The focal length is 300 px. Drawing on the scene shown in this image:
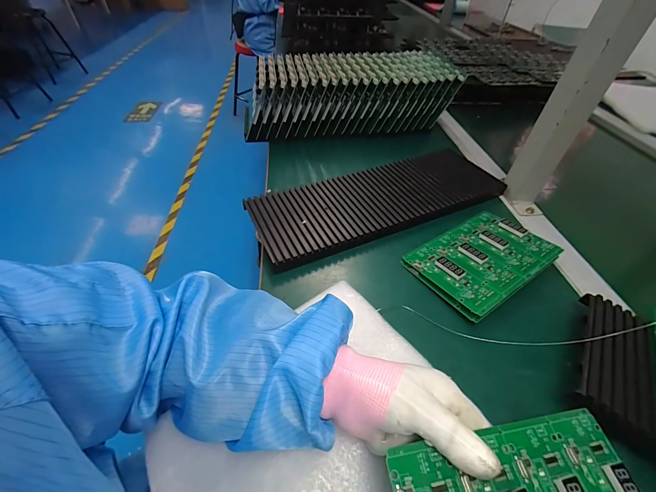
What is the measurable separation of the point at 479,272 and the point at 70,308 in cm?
40.4

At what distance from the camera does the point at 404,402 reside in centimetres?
20.3

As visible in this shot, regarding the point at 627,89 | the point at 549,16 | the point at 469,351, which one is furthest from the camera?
the point at 549,16

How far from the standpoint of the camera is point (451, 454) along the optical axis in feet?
0.63

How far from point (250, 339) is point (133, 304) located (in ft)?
0.36

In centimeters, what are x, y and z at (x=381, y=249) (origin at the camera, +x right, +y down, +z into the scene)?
(7.5, 0.5, 42.9)

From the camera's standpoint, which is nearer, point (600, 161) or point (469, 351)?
point (469, 351)

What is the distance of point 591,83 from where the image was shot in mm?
367

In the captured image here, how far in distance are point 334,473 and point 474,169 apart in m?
0.50

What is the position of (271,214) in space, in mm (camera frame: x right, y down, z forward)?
(-83, -47, 443)

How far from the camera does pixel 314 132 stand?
2.044ft

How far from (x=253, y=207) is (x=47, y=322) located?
287 mm

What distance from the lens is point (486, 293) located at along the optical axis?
353mm

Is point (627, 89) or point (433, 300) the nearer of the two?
point (433, 300)

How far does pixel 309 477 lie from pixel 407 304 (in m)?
0.20

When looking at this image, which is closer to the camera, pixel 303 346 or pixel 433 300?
pixel 303 346

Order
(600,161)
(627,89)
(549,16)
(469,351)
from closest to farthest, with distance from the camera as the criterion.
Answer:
(469,351) → (600,161) → (627,89) → (549,16)

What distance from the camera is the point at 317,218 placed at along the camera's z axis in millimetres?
438

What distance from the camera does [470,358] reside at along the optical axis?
33.4cm

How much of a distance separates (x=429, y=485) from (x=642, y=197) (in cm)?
81.4

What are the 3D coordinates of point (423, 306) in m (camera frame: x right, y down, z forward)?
(0.114, 0.072, 0.360)

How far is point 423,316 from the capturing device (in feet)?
1.15

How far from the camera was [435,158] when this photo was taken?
1.817 feet
